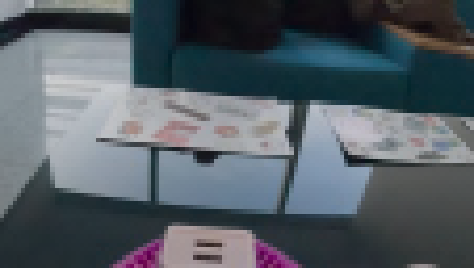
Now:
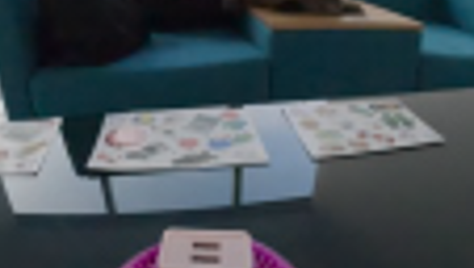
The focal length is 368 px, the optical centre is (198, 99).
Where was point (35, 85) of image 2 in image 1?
[177, 61]
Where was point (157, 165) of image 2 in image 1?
[403, 156]
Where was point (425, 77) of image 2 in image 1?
out of view
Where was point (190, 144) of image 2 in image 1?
[415, 141]
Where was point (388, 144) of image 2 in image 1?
out of view
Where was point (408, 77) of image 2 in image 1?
out of view
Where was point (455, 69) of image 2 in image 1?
out of view
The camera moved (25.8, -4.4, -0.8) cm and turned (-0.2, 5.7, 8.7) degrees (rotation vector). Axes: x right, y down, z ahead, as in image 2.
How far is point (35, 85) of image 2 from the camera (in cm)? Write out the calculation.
Same point in image 1: (177, 61)
Lens distortion: too large to triangulate
Estimated depth: about 83.7 cm
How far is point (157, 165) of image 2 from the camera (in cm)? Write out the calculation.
Same point in image 1: (403, 156)
Lens distortion: too large to triangulate
Estimated depth: about 41.5 cm
